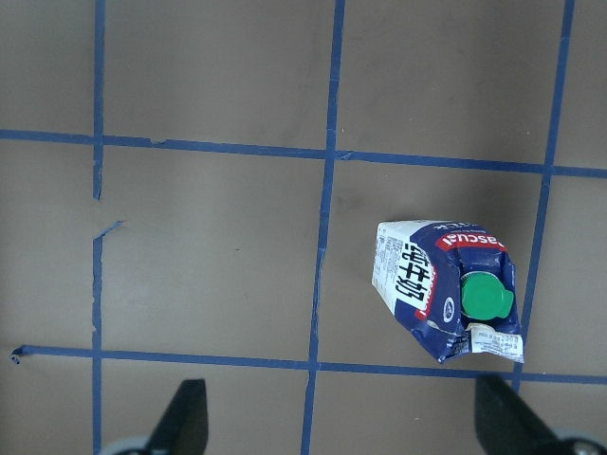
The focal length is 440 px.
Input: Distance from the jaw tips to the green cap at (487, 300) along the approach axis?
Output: 13.8 centimetres
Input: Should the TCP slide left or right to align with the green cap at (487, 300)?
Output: right
